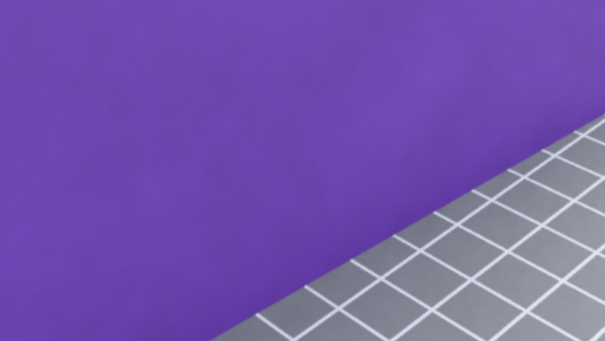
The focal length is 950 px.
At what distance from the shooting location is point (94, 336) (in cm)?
34.1

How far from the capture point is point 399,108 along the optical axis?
0.409 meters

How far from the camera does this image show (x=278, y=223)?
387 millimetres

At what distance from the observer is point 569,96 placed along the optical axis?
508 millimetres

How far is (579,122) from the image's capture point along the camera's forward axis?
20.85 inches
